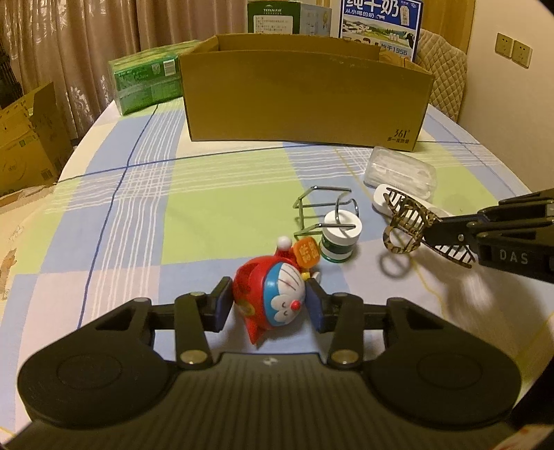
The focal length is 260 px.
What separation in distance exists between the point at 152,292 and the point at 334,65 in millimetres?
305

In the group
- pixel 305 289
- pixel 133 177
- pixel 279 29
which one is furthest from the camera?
pixel 279 29

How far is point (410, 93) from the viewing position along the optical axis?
0.28m

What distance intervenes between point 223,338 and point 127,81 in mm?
474

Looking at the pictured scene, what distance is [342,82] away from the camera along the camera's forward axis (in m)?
0.28

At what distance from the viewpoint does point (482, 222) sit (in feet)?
0.43

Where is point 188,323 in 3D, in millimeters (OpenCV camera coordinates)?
(-27, 35, 78)

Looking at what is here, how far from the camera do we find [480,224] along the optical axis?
0.428 ft

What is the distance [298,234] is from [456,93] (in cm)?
99.3

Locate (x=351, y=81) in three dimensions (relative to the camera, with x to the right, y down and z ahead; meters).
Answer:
(0.101, -0.171, 0.274)

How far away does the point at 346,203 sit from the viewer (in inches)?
10.32

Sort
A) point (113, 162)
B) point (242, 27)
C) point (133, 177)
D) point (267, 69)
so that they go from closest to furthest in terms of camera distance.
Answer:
point (267, 69)
point (133, 177)
point (113, 162)
point (242, 27)

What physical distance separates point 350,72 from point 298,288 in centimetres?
26.3

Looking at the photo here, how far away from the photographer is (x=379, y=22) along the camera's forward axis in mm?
497

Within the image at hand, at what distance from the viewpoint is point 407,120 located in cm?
30.8

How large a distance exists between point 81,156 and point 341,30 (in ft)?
2.32

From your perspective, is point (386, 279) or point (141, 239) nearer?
point (386, 279)

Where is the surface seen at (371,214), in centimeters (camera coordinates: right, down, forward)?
(10.4, -0.6, 25.1)

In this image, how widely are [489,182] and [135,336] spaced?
0.47m

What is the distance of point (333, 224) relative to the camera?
0.19 metres

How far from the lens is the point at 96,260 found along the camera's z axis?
20.2cm

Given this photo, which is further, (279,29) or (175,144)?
(279,29)
